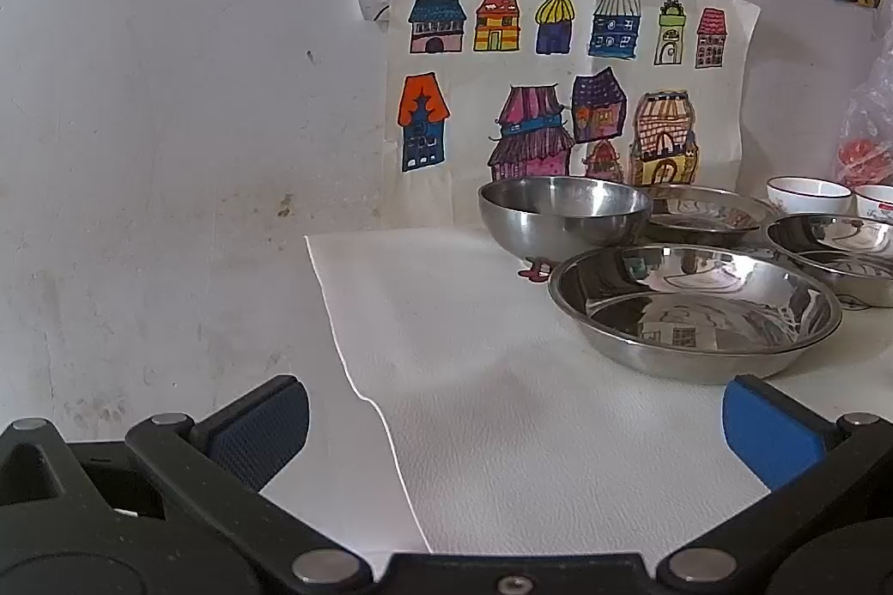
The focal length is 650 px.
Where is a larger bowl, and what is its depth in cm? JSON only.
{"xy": [534, 218], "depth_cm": 41.4}
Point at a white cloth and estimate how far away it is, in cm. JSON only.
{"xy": [525, 443], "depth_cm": 25.4}
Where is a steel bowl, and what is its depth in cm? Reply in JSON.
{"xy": [883, 280], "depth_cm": 37.3}
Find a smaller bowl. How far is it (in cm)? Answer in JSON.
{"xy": [877, 203], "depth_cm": 53.3}
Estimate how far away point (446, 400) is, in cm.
28.1
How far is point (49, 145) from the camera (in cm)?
41.1
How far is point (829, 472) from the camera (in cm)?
7.6
